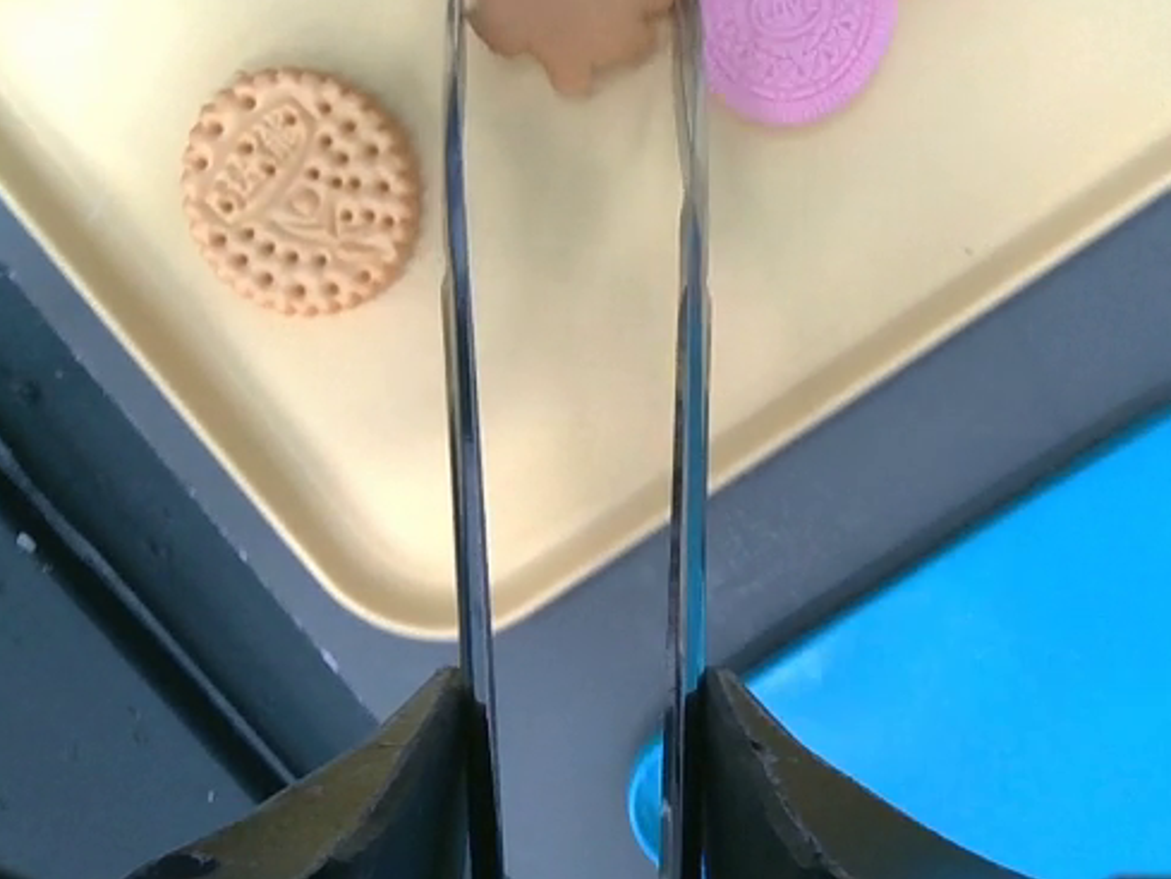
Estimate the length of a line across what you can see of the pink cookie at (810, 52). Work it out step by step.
Physical size ~ 3.8 cm
Edge pixels: (705, 52), (884, 52)
Apparent size = 884 - 705 = 179 px
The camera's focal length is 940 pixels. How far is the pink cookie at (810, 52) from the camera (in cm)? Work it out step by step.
Depth = focal length * physical size / apparent size = 940 * 3.8 / 179 = 20.0 cm
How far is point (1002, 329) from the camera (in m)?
0.220
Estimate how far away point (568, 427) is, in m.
0.220
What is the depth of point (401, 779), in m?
0.097
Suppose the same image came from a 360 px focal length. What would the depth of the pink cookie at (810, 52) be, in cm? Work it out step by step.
Depth = focal length * physical size / apparent size = 360 * 3.8 / 179 = 7.6 cm
